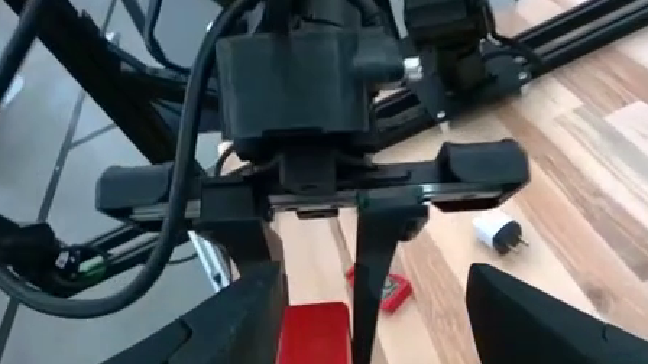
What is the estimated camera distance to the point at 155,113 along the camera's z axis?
516 millimetres

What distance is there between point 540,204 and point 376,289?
336mm

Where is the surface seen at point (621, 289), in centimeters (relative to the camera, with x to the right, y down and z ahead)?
(24.6, 8.9, 37.7)

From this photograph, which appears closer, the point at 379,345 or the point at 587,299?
the point at 587,299

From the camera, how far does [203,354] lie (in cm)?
6.2

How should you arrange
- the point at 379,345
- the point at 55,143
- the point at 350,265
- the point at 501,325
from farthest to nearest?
1. the point at 55,143
2. the point at 350,265
3. the point at 379,345
4. the point at 501,325

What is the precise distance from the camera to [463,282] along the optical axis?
1.436 ft

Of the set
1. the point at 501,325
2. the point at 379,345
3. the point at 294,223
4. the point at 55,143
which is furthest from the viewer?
the point at 55,143

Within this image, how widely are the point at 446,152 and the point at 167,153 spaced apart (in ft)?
1.39

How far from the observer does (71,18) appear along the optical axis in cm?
43.2

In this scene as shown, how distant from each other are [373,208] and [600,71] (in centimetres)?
50.3

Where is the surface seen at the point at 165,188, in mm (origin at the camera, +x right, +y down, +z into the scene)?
(-65, 3, 194)

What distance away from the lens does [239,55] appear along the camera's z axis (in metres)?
0.15

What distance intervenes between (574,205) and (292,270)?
30.1 cm

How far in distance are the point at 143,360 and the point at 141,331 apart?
2.04 metres

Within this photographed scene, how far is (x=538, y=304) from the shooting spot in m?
0.08

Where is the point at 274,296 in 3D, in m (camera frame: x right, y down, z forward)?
(-0.010, 0.023, 0.092)

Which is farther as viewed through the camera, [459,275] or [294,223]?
[294,223]

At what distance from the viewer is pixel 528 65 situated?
0.59 m

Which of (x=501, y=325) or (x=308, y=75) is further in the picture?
(x=308, y=75)

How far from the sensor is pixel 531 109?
1.829 ft

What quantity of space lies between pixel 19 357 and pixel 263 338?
8.236 feet

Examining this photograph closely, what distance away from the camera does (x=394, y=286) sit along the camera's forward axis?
1.470 feet
